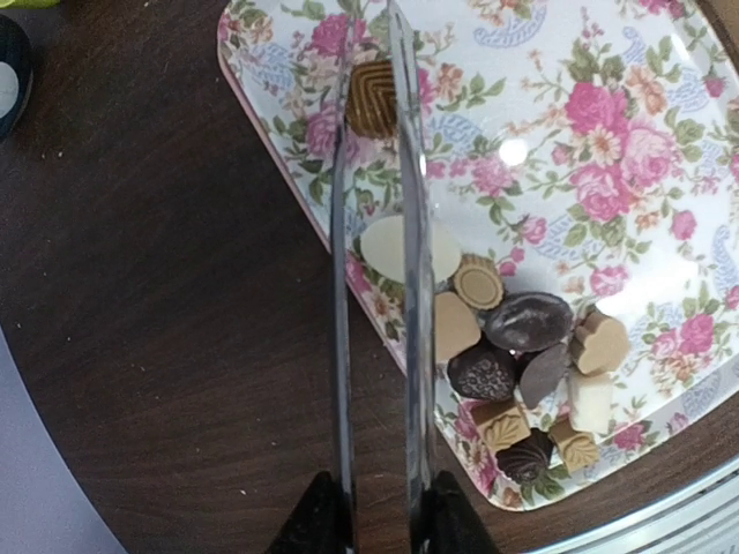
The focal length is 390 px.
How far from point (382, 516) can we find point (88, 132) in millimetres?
304

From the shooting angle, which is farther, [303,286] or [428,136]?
[303,286]

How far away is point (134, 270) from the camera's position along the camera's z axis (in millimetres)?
199

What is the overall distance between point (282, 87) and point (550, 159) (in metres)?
0.125

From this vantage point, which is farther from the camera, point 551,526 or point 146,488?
point 146,488

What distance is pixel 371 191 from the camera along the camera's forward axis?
0.542ft

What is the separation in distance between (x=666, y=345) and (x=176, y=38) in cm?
31.1

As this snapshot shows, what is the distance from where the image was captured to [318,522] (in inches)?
2.71

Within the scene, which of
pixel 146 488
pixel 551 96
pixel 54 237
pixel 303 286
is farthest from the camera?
pixel 146 488

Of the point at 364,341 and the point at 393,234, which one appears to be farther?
the point at 364,341

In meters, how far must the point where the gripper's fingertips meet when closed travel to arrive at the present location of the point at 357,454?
0.113

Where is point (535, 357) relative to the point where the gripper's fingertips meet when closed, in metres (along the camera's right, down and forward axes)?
(0.066, -0.023, 0.063)

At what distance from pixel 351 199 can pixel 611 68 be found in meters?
0.136

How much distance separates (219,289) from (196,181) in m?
0.058

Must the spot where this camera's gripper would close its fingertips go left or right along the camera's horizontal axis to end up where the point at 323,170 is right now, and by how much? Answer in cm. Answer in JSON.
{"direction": "left", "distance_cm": 2.6}

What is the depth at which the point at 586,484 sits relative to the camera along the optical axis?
0.162 metres

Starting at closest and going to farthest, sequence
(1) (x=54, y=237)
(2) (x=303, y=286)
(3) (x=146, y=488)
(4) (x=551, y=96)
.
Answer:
(4) (x=551, y=96) < (2) (x=303, y=286) < (1) (x=54, y=237) < (3) (x=146, y=488)

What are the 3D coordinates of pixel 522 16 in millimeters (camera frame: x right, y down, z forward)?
(65, -123, 139)

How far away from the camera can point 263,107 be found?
0.502 ft

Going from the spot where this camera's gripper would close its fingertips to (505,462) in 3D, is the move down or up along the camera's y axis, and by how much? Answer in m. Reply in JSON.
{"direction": "down", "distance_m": 0.032}

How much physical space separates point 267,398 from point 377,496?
0.085 meters

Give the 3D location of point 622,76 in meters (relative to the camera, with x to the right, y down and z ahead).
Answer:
(0.112, -0.097, 0.136)

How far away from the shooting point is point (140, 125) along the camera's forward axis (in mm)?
182

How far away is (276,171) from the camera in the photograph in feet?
0.578

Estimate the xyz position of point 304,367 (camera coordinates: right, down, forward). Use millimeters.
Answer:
(-38, 41, 193)

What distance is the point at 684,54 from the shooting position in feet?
0.417

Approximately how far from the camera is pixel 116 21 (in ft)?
0.565
